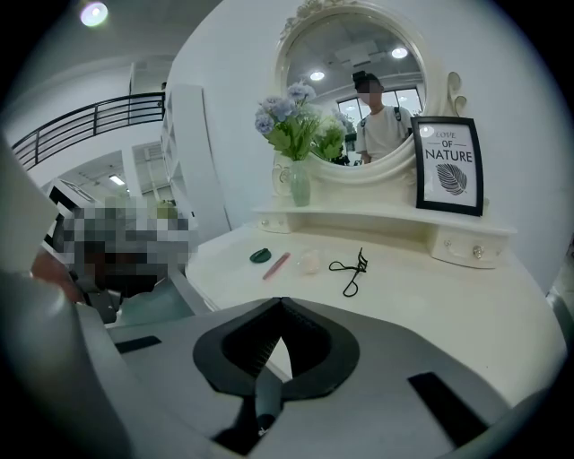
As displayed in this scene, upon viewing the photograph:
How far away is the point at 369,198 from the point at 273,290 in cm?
34.2

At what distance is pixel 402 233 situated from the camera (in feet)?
0.99

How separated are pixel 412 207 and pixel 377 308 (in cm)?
24.1

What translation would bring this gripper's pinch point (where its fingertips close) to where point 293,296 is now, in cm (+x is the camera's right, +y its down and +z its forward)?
(1.9, 5.0, 9.8)

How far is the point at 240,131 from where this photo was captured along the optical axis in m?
0.61

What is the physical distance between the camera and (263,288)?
23.3cm

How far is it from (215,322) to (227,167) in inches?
37.98

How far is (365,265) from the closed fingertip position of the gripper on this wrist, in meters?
0.20

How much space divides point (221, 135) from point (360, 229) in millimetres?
982

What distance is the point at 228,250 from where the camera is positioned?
1.339 feet

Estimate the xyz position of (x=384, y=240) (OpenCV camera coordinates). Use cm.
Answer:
(24.9, 2.4, 30.0)

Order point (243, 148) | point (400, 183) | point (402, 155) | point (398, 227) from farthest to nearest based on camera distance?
point (243, 148)
point (398, 227)
point (400, 183)
point (402, 155)

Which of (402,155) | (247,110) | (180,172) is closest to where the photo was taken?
(402,155)

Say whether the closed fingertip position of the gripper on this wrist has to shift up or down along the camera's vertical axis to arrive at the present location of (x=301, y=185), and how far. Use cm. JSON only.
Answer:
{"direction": "up", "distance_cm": 17.7}

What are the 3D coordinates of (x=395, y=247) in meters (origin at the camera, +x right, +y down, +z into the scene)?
(0.254, 0.038, 0.263)

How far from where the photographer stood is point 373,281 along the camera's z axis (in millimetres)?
196

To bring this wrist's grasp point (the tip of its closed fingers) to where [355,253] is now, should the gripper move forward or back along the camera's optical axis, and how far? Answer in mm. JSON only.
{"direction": "forward", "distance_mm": 176}

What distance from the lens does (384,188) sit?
306 millimetres

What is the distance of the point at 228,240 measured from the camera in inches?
19.36

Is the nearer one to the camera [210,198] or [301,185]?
[301,185]

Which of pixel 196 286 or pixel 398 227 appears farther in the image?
pixel 398 227

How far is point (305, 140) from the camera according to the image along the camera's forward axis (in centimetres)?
31.0

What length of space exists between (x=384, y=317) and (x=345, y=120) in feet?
1.99

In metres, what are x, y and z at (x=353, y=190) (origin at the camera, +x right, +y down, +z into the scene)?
(0.197, -0.119, 0.363)

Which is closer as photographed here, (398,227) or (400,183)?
(400,183)

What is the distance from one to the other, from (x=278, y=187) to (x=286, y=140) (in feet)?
0.84

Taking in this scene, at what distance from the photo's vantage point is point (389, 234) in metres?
0.32
